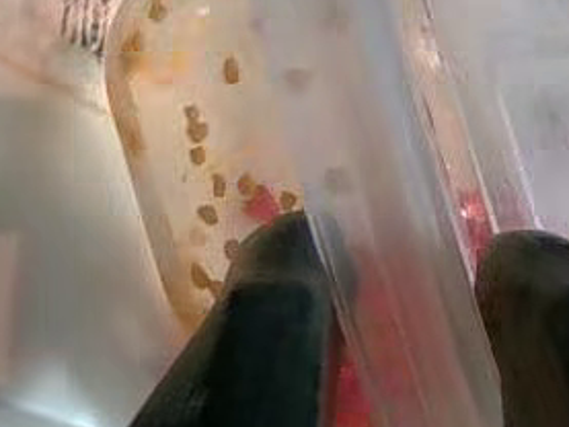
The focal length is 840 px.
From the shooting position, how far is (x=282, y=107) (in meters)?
0.10

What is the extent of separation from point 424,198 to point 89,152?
8.8cm

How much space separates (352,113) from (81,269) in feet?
0.25

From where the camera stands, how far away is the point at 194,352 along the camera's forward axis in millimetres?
73

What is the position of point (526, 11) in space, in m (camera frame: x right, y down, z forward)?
(0.052, -0.043, 0.173)

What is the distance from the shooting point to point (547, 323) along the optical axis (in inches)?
2.88

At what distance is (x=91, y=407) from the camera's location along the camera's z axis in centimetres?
14.9

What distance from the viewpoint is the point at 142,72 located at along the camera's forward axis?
15.6 cm

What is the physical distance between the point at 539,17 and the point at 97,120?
3.78 inches

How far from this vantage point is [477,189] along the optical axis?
147 mm

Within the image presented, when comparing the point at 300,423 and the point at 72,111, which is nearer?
the point at 300,423

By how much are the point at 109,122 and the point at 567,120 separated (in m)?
0.10

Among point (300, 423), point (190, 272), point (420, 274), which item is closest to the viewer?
point (300, 423)

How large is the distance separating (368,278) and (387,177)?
0.01m

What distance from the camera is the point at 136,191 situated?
161mm

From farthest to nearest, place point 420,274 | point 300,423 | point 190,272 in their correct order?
point 190,272 → point 420,274 → point 300,423

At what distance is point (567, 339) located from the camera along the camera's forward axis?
7.0 cm

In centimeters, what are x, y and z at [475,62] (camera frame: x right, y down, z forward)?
(3.7, -2.9, 15.6)

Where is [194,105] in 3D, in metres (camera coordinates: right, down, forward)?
(-0.016, -0.019, 0.148)

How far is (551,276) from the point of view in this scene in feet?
0.26

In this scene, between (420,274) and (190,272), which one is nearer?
(420,274)

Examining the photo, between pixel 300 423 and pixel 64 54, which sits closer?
pixel 300 423

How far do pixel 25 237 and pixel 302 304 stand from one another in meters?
0.08
